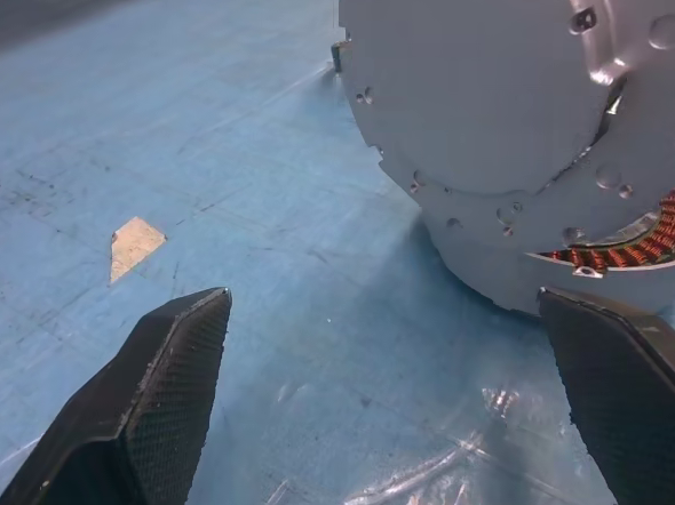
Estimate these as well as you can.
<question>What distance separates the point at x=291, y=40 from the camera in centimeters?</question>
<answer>Approximately 33.3 cm.</answer>
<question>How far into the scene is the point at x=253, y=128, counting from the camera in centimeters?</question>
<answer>Approximately 24.5 cm.</answer>
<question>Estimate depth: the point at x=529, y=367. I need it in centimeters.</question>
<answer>Approximately 13.5 cm.</answer>
